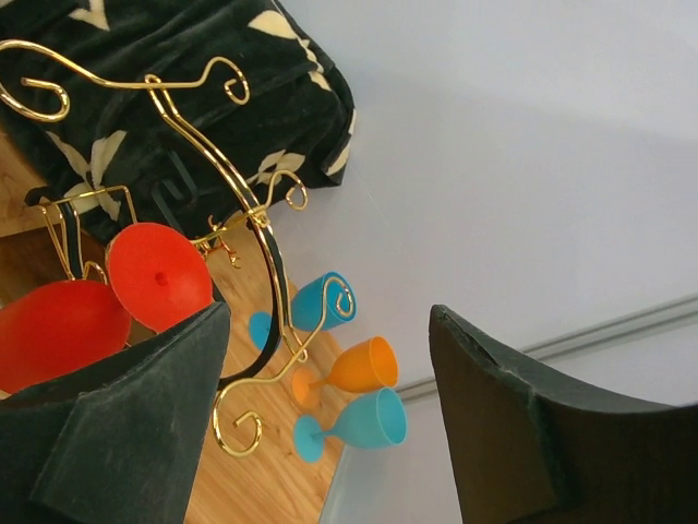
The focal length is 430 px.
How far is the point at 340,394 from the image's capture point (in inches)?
32.49

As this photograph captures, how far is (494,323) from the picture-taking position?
0.775m

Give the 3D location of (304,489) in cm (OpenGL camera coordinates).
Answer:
(-6.3, -35.6, -65.2)

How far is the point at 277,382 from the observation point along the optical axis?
70.1 centimetres

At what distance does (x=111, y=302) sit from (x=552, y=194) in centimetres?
61.2

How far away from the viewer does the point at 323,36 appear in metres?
0.641

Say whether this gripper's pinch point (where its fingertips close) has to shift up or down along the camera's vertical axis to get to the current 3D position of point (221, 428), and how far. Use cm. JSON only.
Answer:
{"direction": "down", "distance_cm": 21.2}

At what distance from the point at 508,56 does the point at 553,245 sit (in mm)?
298

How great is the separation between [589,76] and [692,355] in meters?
0.421

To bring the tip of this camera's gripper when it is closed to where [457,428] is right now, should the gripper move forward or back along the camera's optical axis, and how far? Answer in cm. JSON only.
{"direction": "back", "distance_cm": 3.7}

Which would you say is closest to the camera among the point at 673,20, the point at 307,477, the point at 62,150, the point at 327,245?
the point at 62,150

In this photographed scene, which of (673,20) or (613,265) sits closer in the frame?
(673,20)

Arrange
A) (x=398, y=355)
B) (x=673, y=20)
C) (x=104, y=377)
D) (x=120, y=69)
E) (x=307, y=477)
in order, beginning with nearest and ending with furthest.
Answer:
(x=104, y=377) → (x=120, y=69) → (x=673, y=20) → (x=307, y=477) → (x=398, y=355)

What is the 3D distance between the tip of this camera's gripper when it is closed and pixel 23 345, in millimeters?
263

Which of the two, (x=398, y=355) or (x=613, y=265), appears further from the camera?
(x=398, y=355)

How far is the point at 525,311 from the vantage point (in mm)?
749

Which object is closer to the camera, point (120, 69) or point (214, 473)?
point (120, 69)

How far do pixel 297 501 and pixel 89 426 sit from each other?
65.5cm

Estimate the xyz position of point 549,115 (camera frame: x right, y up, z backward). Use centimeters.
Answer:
(29.2, 20.7, -60.4)

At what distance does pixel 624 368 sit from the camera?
645mm

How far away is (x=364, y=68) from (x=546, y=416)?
26.05 inches

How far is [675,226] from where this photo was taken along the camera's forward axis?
0.622 meters

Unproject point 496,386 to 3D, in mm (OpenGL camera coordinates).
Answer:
(30, -25, -83)

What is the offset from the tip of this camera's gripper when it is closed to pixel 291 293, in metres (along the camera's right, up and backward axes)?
(-0.099, -0.047, -0.683)

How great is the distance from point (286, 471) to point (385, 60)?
24.99 inches

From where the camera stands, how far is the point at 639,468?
48 millimetres

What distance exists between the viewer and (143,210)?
0.495 meters
